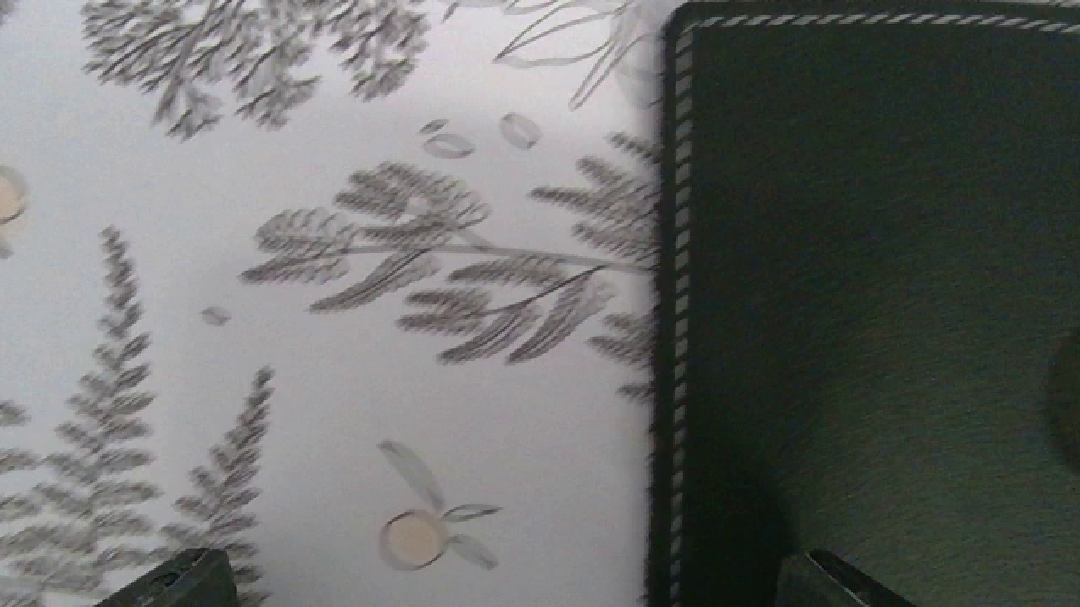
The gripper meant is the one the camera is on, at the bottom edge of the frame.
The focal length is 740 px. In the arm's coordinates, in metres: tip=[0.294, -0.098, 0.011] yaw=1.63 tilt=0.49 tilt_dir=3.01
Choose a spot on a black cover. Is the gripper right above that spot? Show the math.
Black cover: at (919, 412)
Going straight down, the gripper lands at: (506, 578)
Offset right in the image ≈ 0.056 m
Offset up in the image ≈ 0.023 m
Image right, in the arm's axes = (cos(yaw), sin(yaw)) = (cos(1.63), sin(1.63)) = (-0.059, 0.998)
Image up, in the arm's axes = (-sin(yaw), cos(yaw)) = (-0.998, -0.059)
Move = offset right × image right + offset up × image up = 0.056 × (-0.059, 0.998) + 0.023 × (-0.998, -0.059) = (-0.026, 0.055) m
Target = tip + move = (0.294, -0.098) + (-0.026, 0.055) = (0.268, -0.043) m
Distance to move = √((-0.026)² + 0.055²) = 0.061 m
Lined up (within 0.02 m)? 0.061 ≥ 0.02, so no
